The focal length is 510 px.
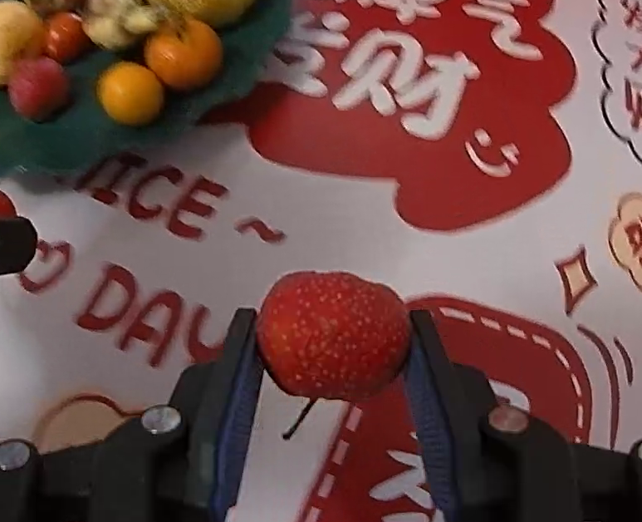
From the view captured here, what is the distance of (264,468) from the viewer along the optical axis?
6.71 inches

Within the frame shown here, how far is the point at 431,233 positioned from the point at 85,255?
155 millimetres

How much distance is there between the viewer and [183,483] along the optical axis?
7.1 centimetres

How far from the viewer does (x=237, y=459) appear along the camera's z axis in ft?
0.274

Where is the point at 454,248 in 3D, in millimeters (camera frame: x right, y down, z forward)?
(57, -5, 211)

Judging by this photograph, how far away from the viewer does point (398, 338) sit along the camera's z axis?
0.346 ft

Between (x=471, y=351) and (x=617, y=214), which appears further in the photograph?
(x=617, y=214)

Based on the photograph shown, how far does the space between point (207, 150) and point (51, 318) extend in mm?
109

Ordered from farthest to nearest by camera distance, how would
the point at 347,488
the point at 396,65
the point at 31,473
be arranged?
the point at 396,65 > the point at 347,488 > the point at 31,473

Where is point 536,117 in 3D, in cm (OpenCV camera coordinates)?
(11.7, -7.5, 24.8)

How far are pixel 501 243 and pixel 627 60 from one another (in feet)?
0.610

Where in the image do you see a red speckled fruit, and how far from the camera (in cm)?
[331, 337], 10.0 cm

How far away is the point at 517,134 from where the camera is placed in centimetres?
24.2

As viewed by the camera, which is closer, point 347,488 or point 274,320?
point 274,320

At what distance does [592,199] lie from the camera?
0.726 feet

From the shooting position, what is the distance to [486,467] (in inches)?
2.83

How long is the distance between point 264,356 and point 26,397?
137mm

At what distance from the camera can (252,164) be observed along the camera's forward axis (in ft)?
0.774
